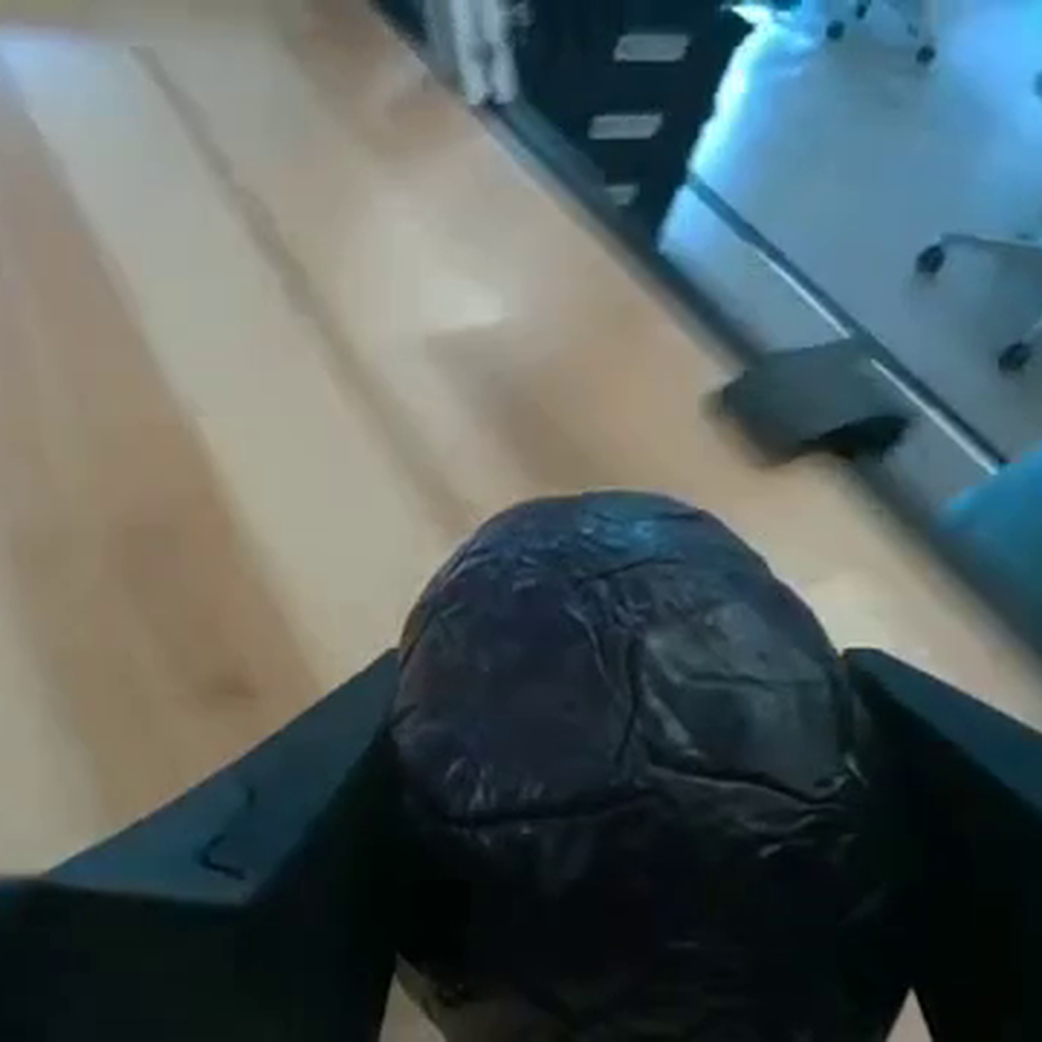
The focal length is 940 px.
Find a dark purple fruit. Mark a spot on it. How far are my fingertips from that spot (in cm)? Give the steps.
Where the fingertips would meet: at (651, 694), depth ≈ 11.0 cm
Dark purple fruit: at (626, 745), depth ≈ 7.4 cm
Ahead = object depth − fingertip depth = 7.4 − 11.0 = -3.6 cm
Right of the fingertips ≈ -0.5 cm
Down from the fingertips ≈ -0.2 cm
Total distance = √(ahead² + right² + down²) = √((-3.6)² + (-0.5)² + (-0.2)²) = 3.6 cm
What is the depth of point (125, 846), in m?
0.062
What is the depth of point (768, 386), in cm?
24.5
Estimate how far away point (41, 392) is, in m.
0.183
